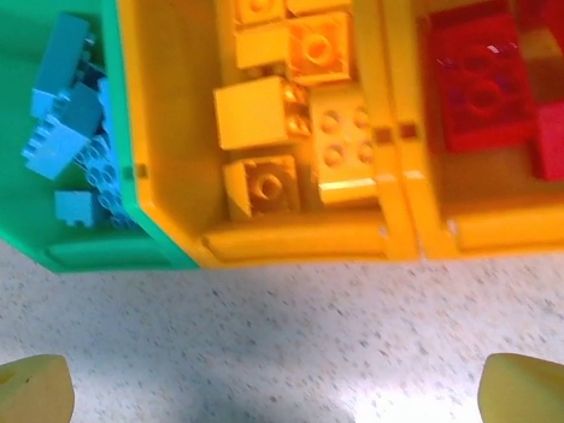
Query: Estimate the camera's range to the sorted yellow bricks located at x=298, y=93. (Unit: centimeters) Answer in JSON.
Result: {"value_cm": 24.3}
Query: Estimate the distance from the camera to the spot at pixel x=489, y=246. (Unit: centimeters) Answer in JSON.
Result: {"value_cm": 20.4}
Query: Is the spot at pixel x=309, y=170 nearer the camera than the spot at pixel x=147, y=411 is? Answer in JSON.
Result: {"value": true}
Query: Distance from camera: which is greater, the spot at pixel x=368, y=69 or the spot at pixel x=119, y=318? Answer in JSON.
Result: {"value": "spot at pixel x=119, y=318"}
